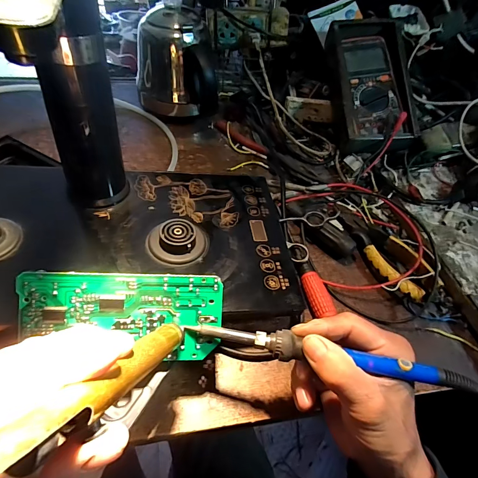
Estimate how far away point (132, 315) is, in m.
0.244
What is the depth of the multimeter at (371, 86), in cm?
48.6
